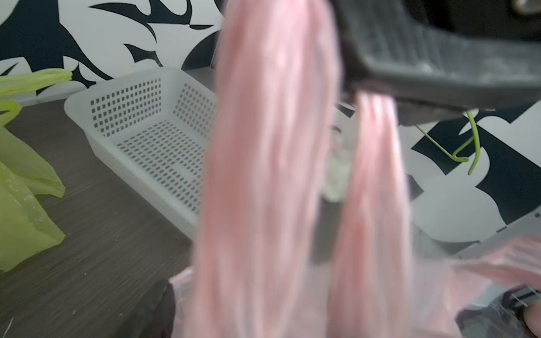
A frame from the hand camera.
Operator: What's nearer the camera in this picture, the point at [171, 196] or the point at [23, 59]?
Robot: the point at [171, 196]
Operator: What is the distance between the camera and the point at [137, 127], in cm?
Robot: ~52.0 cm
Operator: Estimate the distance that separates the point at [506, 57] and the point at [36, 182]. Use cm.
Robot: ~47.3 cm
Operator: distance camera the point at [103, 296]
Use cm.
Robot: ~33.2 cm
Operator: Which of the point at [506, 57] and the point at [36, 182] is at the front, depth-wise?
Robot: the point at [506, 57]
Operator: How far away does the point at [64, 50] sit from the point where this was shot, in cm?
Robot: ~46.8 cm
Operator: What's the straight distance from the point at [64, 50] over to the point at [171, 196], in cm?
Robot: ~40.0 cm
